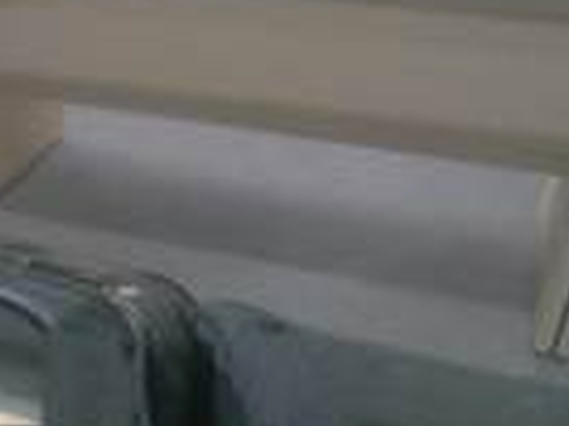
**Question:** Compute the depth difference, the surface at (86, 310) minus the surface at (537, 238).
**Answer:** -195 centimeters.

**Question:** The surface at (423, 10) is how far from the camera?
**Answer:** 149 centimeters.

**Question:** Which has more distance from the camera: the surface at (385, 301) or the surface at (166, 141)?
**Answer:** The surface at (166, 141).

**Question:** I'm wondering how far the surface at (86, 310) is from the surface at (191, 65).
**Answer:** 151 centimeters.

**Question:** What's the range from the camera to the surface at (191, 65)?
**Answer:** 160 centimeters.

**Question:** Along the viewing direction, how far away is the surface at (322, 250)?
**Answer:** 193 centimeters.

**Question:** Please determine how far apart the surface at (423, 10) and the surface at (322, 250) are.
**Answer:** 60 centimeters.

